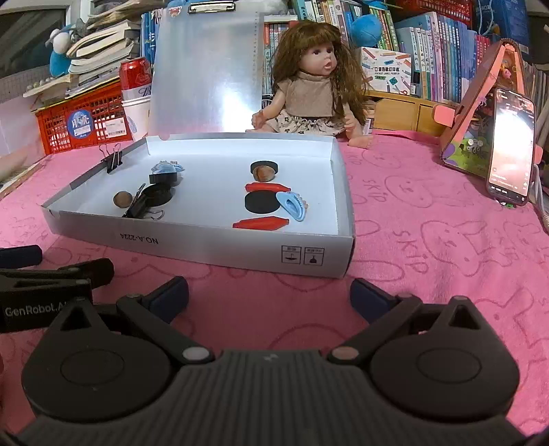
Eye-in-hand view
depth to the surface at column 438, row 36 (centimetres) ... 37.6
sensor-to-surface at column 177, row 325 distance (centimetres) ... 13.5
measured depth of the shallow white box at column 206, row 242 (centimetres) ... 16.4
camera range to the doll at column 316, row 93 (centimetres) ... 40.4
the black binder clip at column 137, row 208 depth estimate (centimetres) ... 22.4
